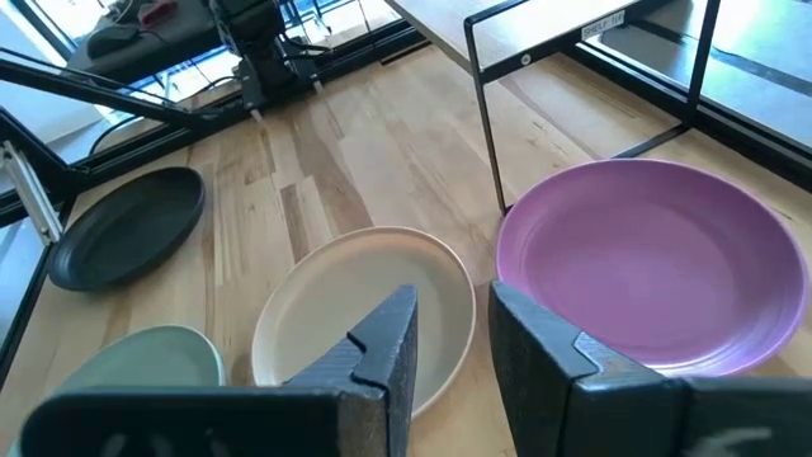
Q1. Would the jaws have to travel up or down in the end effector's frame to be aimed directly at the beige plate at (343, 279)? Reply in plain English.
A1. Go down.

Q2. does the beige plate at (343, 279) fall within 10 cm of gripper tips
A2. no

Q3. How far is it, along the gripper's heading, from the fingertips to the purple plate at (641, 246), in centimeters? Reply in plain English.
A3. About 20.1 cm, forward only.

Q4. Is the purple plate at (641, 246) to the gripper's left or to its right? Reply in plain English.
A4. The answer is right.

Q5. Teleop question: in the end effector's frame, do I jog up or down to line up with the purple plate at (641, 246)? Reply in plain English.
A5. Go down.

